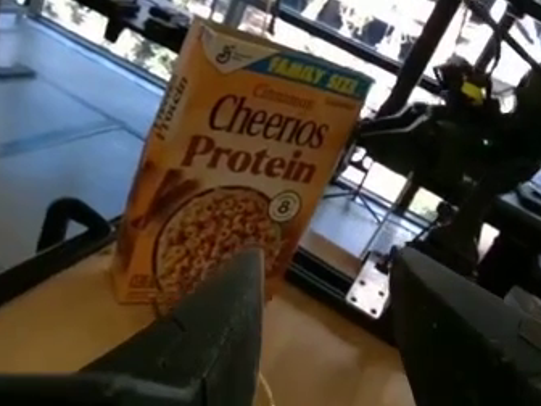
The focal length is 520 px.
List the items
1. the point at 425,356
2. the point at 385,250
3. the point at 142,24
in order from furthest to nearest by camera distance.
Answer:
the point at 142,24
the point at 385,250
the point at 425,356

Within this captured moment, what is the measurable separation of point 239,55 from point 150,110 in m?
3.188

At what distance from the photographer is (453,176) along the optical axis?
20.48 inches

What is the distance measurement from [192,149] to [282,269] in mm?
214

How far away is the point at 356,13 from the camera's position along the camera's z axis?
3.293m

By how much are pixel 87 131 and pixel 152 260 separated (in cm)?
256.4

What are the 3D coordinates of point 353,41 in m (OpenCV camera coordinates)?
(0.541, -1.060, 3.354)

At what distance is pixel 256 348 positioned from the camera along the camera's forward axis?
0.095 metres

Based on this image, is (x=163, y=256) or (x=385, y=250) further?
(x=385, y=250)

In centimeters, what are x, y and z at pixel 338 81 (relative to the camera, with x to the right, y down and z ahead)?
(7.0, -12.5, 53.0)

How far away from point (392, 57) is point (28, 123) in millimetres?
2199

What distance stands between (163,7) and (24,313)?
2101mm

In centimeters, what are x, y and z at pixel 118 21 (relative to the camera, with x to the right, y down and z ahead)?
(-64.0, -76.2, 215.5)

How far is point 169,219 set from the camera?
0.543 meters

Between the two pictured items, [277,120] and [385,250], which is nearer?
[277,120]

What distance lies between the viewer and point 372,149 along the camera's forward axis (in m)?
0.561

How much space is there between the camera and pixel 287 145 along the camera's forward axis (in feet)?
1.797

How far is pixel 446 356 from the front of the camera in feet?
0.256

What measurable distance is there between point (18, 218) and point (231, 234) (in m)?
1.718

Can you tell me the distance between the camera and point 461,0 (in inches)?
38.99

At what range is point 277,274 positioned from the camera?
25.53 inches

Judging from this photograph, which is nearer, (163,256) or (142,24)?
(163,256)

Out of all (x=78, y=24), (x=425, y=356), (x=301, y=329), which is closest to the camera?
(x=425, y=356)
